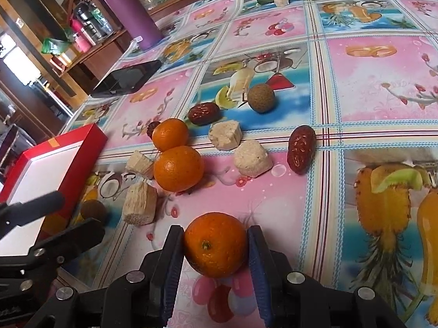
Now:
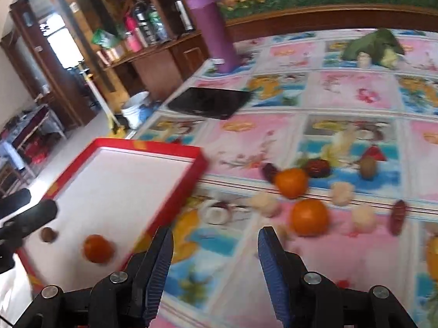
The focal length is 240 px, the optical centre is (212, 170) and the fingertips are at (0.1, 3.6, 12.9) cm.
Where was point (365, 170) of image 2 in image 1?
[256, 101]
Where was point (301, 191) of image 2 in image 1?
[179, 143]
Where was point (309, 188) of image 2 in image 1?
[195, 139]
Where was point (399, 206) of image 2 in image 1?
[302, 134]
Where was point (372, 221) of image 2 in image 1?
[261, 160]
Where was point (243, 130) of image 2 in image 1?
[146, 97]
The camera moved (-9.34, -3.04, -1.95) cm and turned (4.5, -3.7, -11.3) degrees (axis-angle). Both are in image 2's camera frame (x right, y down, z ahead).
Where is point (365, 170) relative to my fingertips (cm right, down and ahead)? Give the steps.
In image 1: (256, 101)
Lens distortion: too large to triangulate
Depth ≈ 19.6 cm
Right of the camera ≈ 14.7 cm
Down from the camera ≈ -0.1 cm
From the fingertips = (right, down, depth) - fingertips = (14.7, -0.1, 19.6) - (0.1, 3.6, 12.9) = (14.6, -3.7, 6.7) cm
Between the fingers? no
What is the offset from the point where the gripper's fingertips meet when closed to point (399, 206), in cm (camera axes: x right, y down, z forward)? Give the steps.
In image 1: (302, 134)
Lens distortion: too large to triangulate
Depth ≈ 15.5 cm
Right of the camera ≈ 15.8 cm
Down from the camera ≈ 3.0 cm
From the fingertips = (right, down, depth) - fingertips = (15.8, 3.0, 15.5) - (0.1, 3.6, 12.9) = (15.7, -0.6, 2.6) cm
Between the fingers? no
